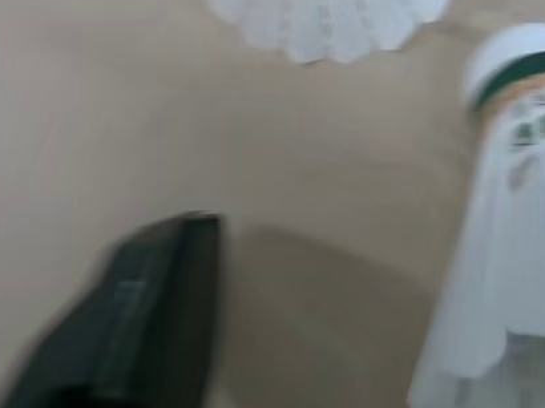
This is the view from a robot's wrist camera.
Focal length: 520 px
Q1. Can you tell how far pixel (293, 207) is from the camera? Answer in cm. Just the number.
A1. 10.9

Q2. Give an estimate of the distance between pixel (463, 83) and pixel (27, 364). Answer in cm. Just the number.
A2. 10.3

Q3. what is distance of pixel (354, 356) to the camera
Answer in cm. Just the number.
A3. 9.3

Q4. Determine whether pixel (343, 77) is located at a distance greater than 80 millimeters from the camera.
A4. Yes.

